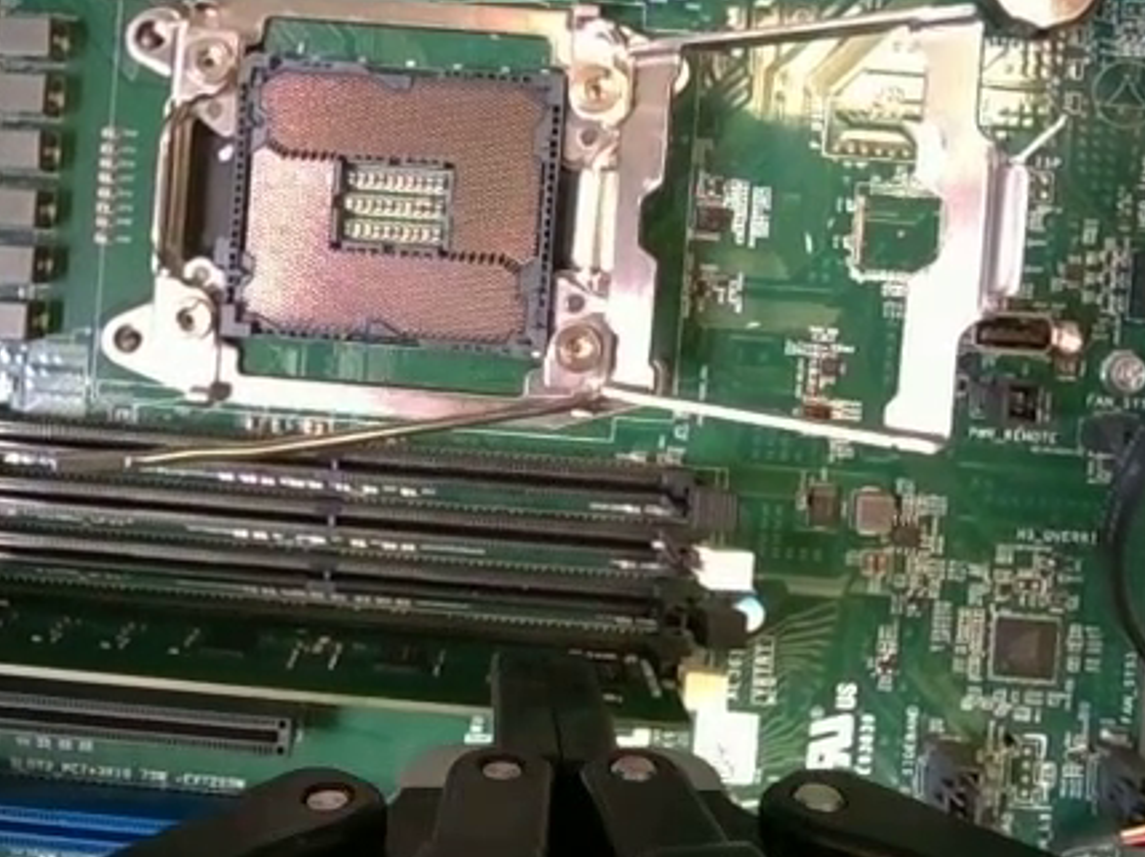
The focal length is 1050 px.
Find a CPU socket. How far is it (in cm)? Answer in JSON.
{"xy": [348, 201], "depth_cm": 19.3}
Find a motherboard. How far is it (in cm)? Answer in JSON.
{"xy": [28, 270], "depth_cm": 18.9}
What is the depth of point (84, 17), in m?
0.196
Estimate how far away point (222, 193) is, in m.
0.195
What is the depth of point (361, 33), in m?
0.194
